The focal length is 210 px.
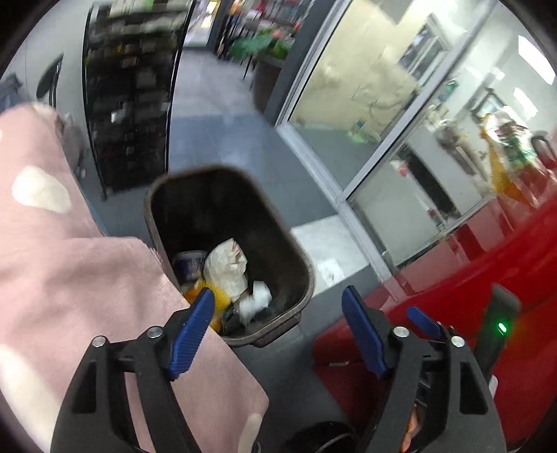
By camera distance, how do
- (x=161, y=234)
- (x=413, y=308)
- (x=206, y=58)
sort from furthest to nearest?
(x=206, y=58)
(x=161, y=234)
(x=413, y=308)

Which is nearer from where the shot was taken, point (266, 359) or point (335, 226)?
point (266, 359)

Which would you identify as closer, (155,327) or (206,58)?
(155,327)

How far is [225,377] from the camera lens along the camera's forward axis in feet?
0.432

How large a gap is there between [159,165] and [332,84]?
132.7cm

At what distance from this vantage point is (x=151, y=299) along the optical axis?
113 millimetres

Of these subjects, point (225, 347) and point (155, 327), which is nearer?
point (155, 327)

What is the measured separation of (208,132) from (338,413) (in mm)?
1703

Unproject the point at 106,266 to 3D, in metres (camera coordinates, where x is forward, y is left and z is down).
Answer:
(0.091, 0.098, 0.018)

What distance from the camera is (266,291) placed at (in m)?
0.450

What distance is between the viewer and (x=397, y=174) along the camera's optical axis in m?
0.945

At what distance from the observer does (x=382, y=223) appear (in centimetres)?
109.2

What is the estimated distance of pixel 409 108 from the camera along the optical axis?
692 mm

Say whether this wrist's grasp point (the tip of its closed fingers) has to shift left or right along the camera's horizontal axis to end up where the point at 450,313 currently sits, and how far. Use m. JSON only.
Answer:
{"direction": "right", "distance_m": 0.329}

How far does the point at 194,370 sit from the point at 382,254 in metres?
1.177

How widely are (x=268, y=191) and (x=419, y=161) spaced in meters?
0.796

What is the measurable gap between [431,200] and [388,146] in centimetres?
32.8

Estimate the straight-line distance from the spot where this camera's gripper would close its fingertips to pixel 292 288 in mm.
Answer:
248

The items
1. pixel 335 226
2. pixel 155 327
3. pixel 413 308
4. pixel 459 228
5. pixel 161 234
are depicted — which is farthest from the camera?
pixel 335 226

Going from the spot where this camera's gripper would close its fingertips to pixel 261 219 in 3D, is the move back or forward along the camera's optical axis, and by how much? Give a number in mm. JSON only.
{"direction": "forward", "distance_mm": 264}

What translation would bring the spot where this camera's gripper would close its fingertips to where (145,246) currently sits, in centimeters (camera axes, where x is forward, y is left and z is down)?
(0.4, 9.7, -2.6)

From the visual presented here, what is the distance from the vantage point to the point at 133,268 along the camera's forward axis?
0.111 meters

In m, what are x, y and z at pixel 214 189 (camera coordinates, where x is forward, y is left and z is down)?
(0.410, 0.130, -0.091)

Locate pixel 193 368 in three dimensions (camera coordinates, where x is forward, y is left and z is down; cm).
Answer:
(10.9, 5.5, 8.6)

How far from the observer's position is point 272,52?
140.2 centimetres

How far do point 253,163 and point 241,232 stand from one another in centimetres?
85.4

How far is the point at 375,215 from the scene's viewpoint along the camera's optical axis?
111.9 centimetres
